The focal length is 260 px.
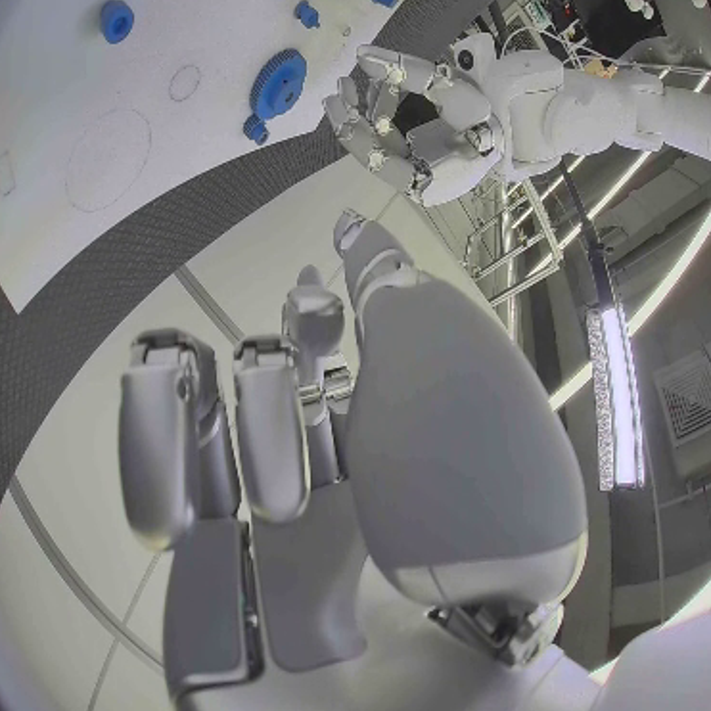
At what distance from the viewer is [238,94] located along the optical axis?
165 millimetres

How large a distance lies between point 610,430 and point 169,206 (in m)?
0.85

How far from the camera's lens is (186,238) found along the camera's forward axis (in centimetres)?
28.5

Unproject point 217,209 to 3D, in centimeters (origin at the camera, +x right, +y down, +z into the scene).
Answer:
(-19.2, -15.3, 30.5)

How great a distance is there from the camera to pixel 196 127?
0.513 feet

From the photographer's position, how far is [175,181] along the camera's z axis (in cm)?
18.4

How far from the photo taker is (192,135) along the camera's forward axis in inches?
6.28

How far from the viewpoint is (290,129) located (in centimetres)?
29.1

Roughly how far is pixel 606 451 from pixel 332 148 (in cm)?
84.6

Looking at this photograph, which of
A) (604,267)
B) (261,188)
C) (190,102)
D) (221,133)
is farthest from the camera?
(604,267)

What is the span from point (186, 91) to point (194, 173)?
90 millimetres

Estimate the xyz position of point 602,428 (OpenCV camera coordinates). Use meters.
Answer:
(0.573, 0.156, 0.427)

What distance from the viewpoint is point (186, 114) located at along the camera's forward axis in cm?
13.7

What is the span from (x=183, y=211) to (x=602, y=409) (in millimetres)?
840

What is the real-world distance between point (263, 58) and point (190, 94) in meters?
0.07

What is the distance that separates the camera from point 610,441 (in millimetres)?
405

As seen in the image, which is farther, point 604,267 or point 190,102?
point 604,267

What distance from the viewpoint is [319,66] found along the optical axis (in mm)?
214

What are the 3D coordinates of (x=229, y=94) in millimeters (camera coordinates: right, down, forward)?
(-110, -166, 156)

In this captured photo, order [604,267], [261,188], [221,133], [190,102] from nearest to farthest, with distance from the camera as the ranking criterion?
[190,102] → [221,133] → [261,188] → [604,267]
